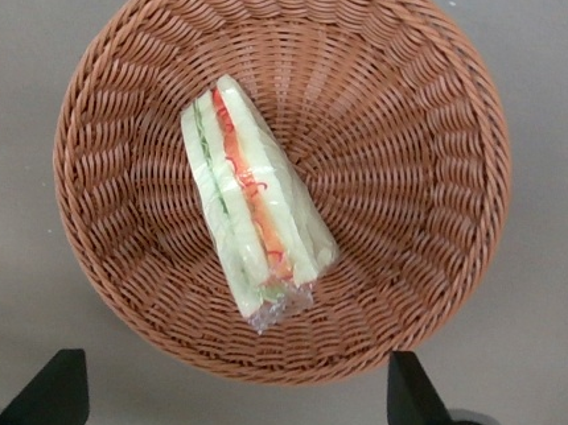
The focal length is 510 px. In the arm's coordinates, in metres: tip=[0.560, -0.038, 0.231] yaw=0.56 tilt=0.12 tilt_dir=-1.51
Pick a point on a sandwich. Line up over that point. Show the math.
Sandwich: pixel (248, 201)
Where the gripper would land: (268, 231)
Gap right in the image ≈ -0.012 m
Gap up in the image ≈ 0.012 m
Image right, in the arm's axes = (cos(yaw), sin(yaw)) = (cos(0.56), sin(0.56)) = (0.847, 0.531)
Image up, in the arm's axes = (-sin(yaw), cos(yaw)) = (-0.531, 0.847)
Move = gap right × image right + gap up × image up = -0.012 × (0.847, 0.531) + 0.012 × (-0.531, 0.847) = (-0.017, 0.004) m
New position = tip + move = (0.560, -0.038) + (-0.017, 0.004) = (0.543, -0.034) m
Length of the move = √((-0.017)² + 0.004²) = 0.017 m
Lined up before the move (within 0.02 m)? 0.017 < 0.02, so yes
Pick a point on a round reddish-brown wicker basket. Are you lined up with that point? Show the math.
Round reddish-brown wicker basket: pixel (408, 69)
Where the gripper would land: (268, 231)
Gap right in the image ≈ 0.088 m
Gap up in the image ≈ 0.082 m
Image right, in the arm's axes = (cos(yaw), sin(yaw)) = (cos(0.56), sin(0.56)) = (0.847, 0.531)
Image up, in the arm's axes = (-sin(yaw), cos(yaw)) = (-0.531, 0.847)
Move = gap right × image right + gap up × image up = 0.088 × (0.847, 0.531) + 0.082 × (-0.531, 0.847) = (0.031, 0.116) m
New position = tip + move = (0.560, -0.038) + (0.031, 0.116) = (0.591, 0.078) m
Length of the move = √(0.031² + 0.116²) = 0.120 m
Lined up (within 0.02 m)? 0.120 ≥ 0.02, so no
